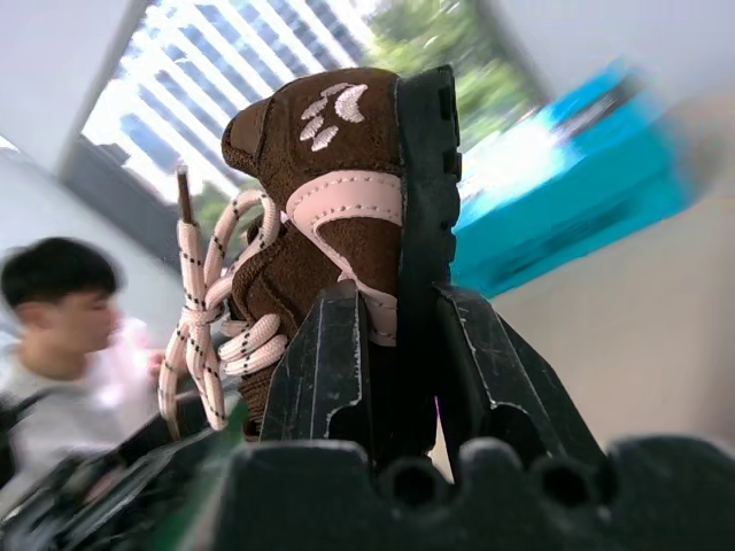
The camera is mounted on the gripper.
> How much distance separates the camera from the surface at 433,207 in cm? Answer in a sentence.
The camera is 9cm from the surface at 433,207.
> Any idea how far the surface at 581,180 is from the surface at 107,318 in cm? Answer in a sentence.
It comes to 87cm.
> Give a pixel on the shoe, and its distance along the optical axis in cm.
334,195, 10cm
